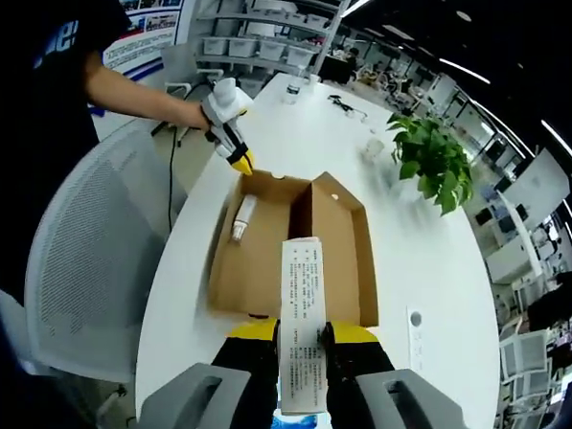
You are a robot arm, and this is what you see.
the spot at (x=388, y=101) depth (from camera) (inches): 178.5
the spot at (x=139, y=148) depth (from camera) (inches): 11.6
the spot at (x=313, y=137) depth (from camera) (inches): 29.2
the spot at (x=210, y=106) depth (from camera) (inches): 11.9
the spot at (x=366, y=349) depth (from camera) (inches): 2.6
the spot at (x=272, y=190) depth (from camera) (inches): 18.1
range to the spot at (x=451, y=153) (inches): 16.4
